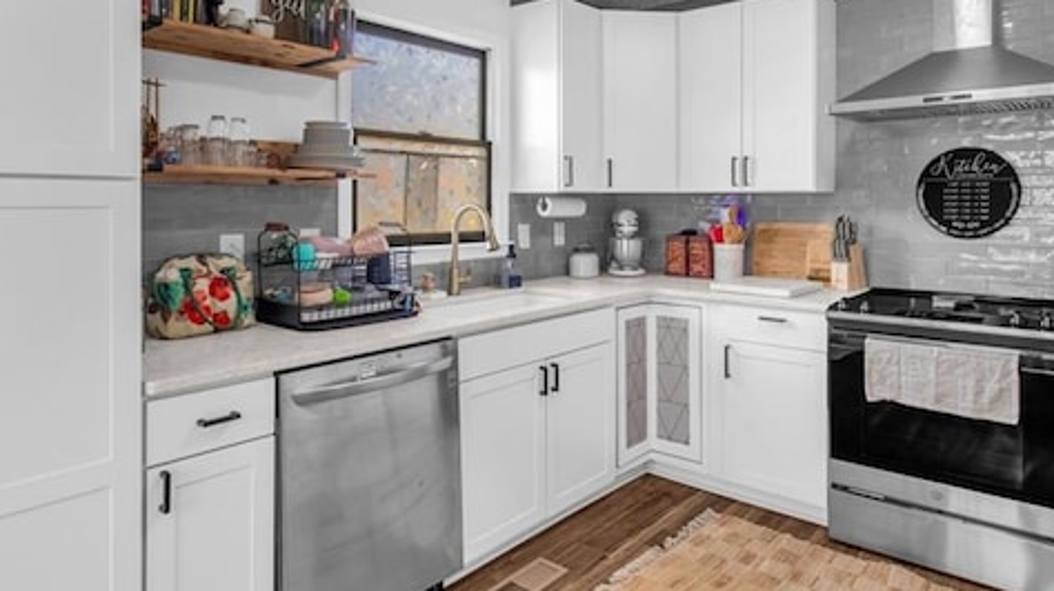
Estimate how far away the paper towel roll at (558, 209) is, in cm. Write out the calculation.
Opposite edges: (535, 207), (587, 207)
True span: about 26.4 cm
Span in the image = 587 - 535 = 52 px
Focal length: about 730 px
Distance = focal length * true span / span in the image = 730 * 26.4 / 52 = 370.6 cm
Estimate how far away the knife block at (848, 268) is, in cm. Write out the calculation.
Opposite edges: (853, 244), (853, 292)
True span: about 22.3 cm
Span in the image = 292 - 244 = 48 px
Distance = focal length * true span / span in the image = 730 * 22.3 / 48 = 339.1 cm
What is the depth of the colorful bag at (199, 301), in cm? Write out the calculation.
Opposite edges: (144, 297), (253, 297)
True span: about 33.9 cm
Span in the image = 253 - 144 = 109 px
Distance = focal length * true span / span in the image = 730 * 33.9 / 109 = 227.0 cm
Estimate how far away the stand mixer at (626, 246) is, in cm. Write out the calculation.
Opposite edges: (626, 207), (626, 276)
True span: about 37.9 cm
Span in the image = 276 - 207 = 69 px
Distance = focal length * true span / span in the image = 730 * 37.9 / 69 = 401.0 cm
